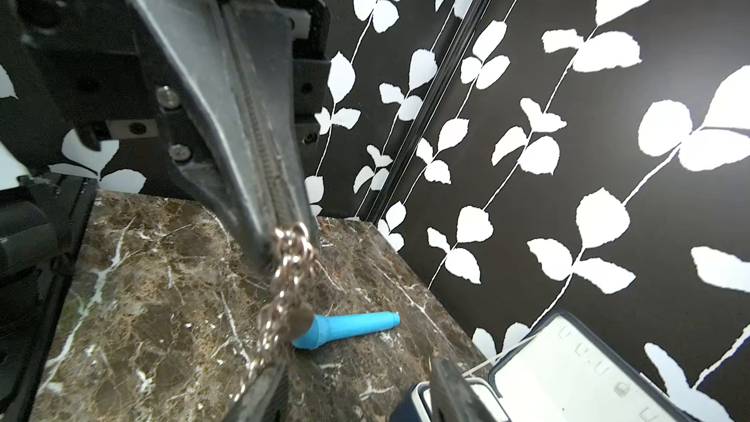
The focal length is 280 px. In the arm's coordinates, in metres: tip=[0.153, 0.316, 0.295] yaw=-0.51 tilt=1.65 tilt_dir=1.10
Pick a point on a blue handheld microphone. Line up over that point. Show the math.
Blue handheld microphone: at (345, 330)
Spot straight below the gripper: below the image
Error right in the image ≈ 0.087 m
Error up in the image ≈ 0.288 m
Image right, in the arm's axes = (cos(yaw), sin(yaw)) = (cos(-0.51), sin(-0.51)) = (0.873, -0.488)
Image up, in the arm's axes = (-sin(yaw), cos(yaw)) = (0.488, 0.873)
Move = error right × image right + error up × image up = 0.087 × (0.873, -0.488) + 0.288 × (0.488, 0.873) = (0.216, 0.209) m
Target = tip + move = (0.153, 0.316) + (0.216, 0.209) = (0.369, 0.525) m
Distance to move = √(0.216² + 0.209²) = 0.301 m
Lined up already (within 0.02 m)? 0.301 ≥ 0.02, so no
